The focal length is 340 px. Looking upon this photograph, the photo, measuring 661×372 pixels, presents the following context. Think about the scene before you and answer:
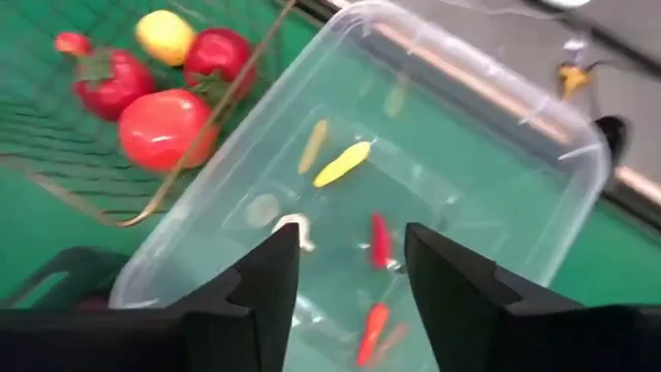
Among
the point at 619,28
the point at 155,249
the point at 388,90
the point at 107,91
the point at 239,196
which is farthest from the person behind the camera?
the point at 619,28

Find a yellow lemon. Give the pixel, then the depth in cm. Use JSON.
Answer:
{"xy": [164, 35], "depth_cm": 33.4}

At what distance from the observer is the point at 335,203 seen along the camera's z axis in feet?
1.119

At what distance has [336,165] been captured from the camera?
1.109 ft

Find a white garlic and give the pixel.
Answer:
(304,234)

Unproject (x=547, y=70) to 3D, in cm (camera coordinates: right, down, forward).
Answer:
(85.4, -44.9, 131.1)

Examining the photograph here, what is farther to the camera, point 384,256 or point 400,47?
point 384,256

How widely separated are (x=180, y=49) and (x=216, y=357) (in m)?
0.361

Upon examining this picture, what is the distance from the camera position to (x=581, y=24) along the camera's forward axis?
1.364 metres

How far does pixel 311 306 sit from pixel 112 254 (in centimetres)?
17.5

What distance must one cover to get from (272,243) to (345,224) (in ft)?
0.817

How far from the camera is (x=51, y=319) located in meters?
0.036

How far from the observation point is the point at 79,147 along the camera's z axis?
1.180ft

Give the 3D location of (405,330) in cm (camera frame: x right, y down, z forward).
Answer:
(7.0, 13.4, 31.3)

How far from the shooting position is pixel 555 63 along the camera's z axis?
1.319 metres

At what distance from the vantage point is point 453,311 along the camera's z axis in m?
0.076

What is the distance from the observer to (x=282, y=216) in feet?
1.110

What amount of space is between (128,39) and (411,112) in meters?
0.333
